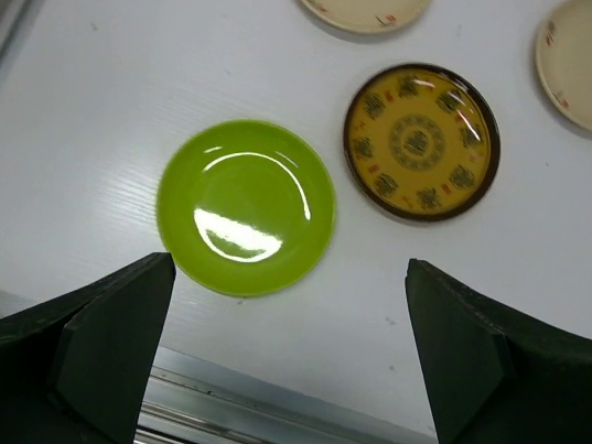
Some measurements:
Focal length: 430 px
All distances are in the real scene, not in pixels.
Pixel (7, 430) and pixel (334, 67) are 390mm apart.
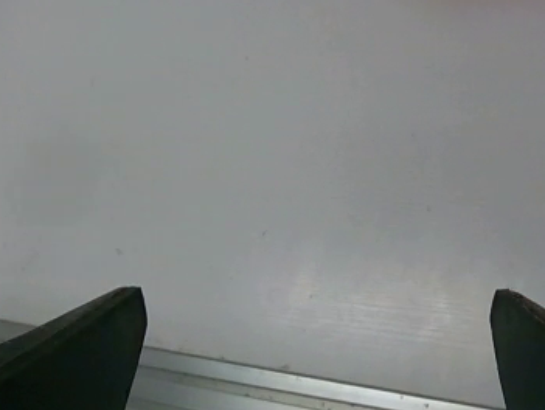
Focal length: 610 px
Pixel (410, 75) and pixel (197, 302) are 265mm apart.
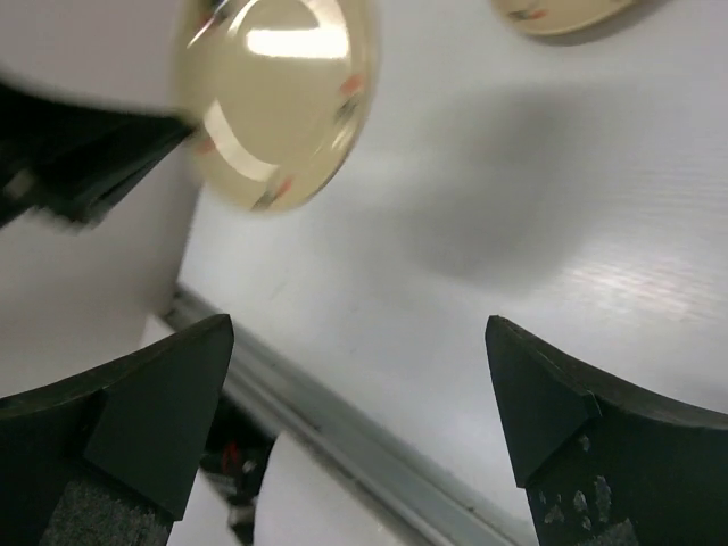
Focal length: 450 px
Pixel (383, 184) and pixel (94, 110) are 237mm apart.
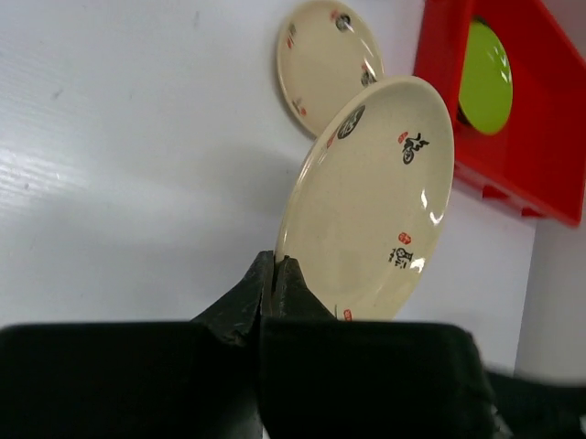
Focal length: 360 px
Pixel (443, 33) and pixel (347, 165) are 377mm apart.
